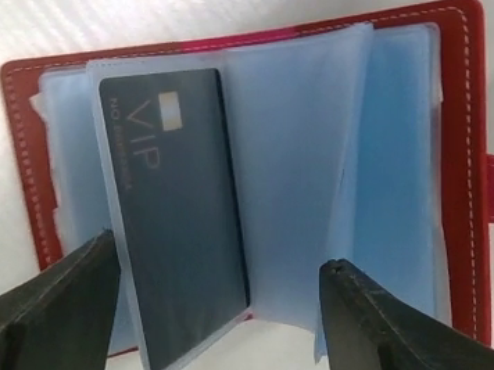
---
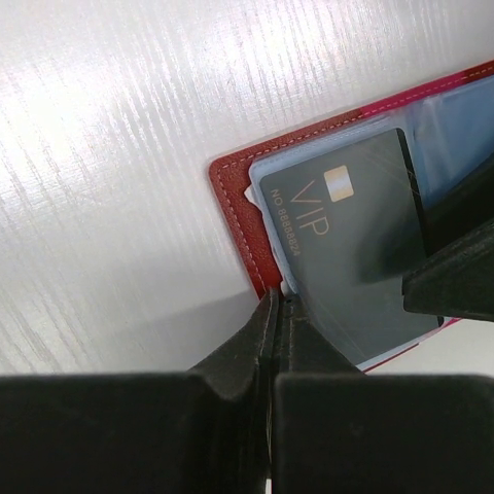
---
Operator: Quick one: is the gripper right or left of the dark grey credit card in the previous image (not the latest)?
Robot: right
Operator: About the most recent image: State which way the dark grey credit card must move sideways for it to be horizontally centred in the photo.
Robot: left
